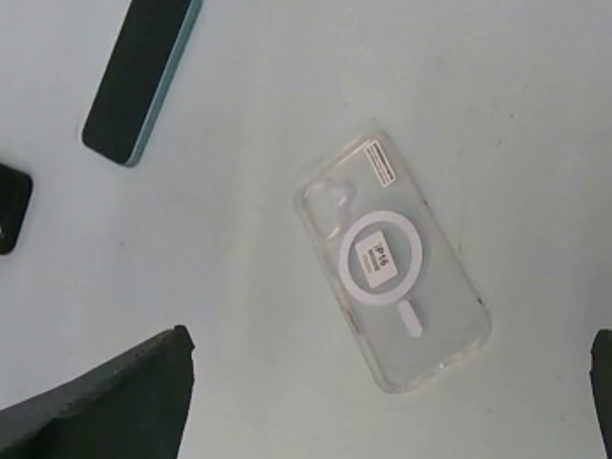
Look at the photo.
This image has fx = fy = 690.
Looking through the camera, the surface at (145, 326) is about 52.1 centimetres away.
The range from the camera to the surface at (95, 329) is 55.2 centimetres.
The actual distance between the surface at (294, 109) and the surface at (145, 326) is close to 19.4 centimetres.
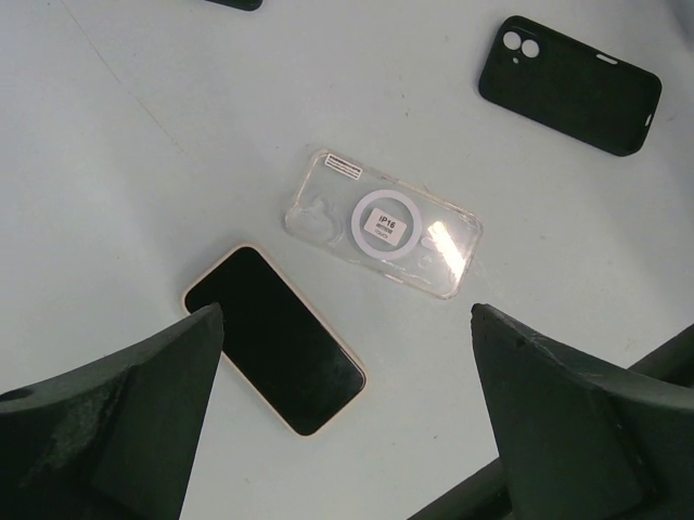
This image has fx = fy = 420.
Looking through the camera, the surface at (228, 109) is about 33.9 centimetres away.
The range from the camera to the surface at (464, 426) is 34.6 centimetres.
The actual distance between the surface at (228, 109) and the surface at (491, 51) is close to 22.6 centimetres.
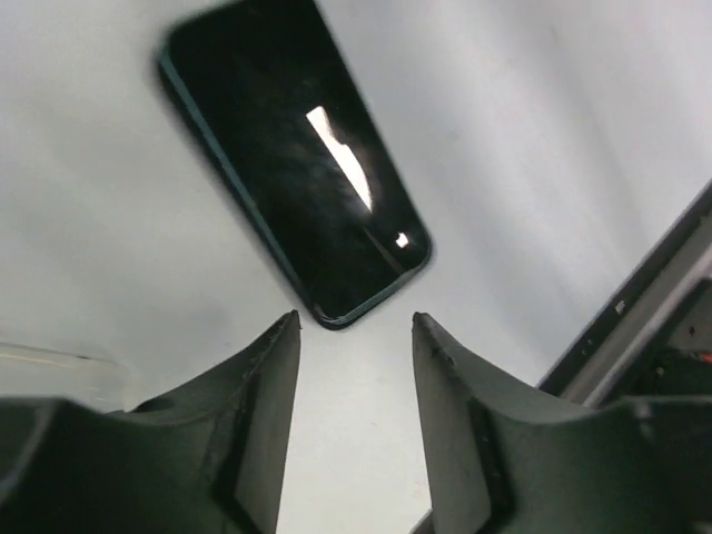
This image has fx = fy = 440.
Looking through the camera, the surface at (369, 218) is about 21.6 centimetres away.
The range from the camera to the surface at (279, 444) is 11.9 centimetres.
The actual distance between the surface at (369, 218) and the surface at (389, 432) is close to 11.9 centimetres.
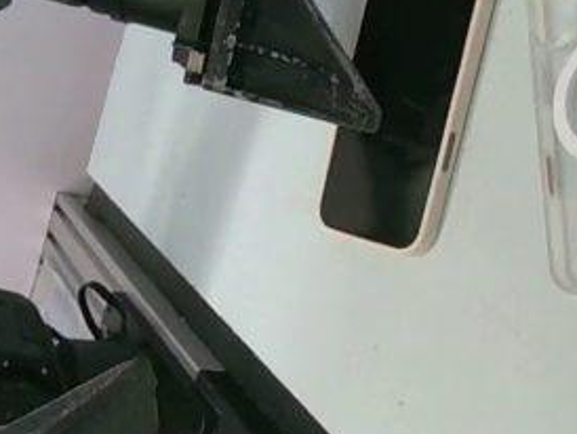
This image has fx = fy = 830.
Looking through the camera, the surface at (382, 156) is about 42.0 centimetres away.
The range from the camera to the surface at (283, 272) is 50.2 centimetres.
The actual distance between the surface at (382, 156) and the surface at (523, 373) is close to 13.9 centimetres.
